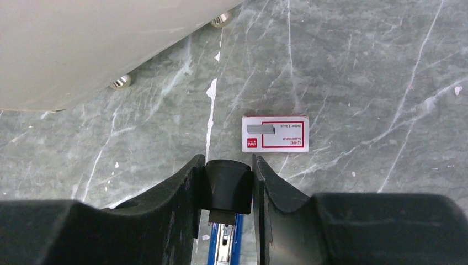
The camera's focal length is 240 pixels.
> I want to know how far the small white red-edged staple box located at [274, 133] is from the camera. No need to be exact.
0.25 metres.
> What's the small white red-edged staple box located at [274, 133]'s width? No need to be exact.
0.04 metres.
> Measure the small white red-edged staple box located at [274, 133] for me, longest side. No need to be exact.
0.07 metres.
